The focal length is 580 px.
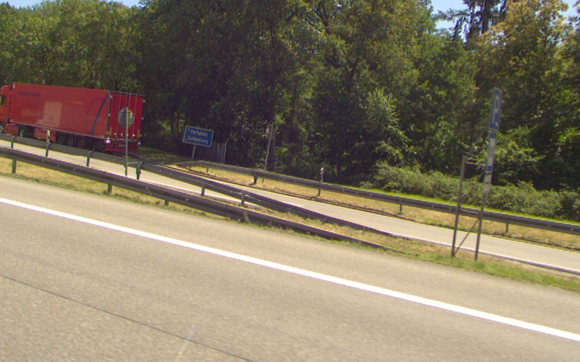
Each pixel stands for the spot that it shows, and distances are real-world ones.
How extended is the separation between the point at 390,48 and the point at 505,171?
1168 centimetres

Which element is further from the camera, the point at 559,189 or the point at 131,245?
the point at 559,189

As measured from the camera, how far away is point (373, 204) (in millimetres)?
24417

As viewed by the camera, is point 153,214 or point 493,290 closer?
point 493,290

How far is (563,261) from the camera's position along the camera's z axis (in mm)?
15288

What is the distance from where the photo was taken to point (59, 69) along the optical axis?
61.2 meters

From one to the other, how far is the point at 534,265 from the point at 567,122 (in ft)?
73.3

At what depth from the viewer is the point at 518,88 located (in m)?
39.5

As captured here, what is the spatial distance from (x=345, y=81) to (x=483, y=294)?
34.3 meters

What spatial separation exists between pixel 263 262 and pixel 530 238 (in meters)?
13.4

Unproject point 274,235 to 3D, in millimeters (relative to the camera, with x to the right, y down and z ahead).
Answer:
(-331, 1053, 11714)

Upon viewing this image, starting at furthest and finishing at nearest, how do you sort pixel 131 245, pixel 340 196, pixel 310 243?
pixel 340 196
pixel 310 243
pixel 131 245

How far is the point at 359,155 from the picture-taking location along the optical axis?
126 feet

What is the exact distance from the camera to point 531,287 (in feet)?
31.8

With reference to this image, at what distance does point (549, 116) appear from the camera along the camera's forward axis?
119 feet

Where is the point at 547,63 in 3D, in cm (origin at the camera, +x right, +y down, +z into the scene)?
(1652, -729, 3766)

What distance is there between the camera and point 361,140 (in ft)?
127

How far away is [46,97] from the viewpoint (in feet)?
130

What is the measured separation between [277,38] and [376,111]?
26.2 feet

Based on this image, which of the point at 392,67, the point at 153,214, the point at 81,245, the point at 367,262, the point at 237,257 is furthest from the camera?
the point at 392,67

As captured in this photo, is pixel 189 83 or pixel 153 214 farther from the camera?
pixel 189 83

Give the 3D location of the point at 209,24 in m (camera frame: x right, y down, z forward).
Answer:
(-5.67, -10.57, 39.79)

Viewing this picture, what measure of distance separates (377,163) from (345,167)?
7.67m
